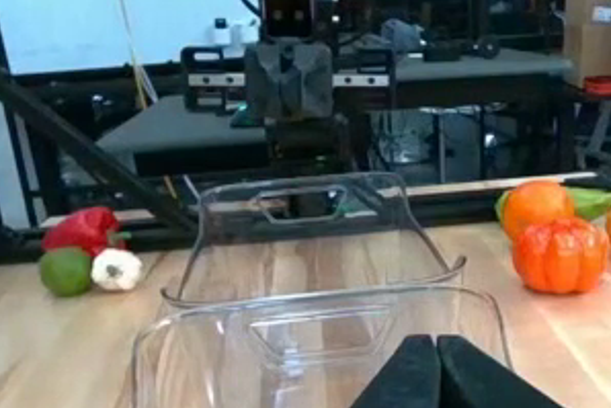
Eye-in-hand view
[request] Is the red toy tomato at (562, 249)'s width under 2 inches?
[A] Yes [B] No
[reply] [B]
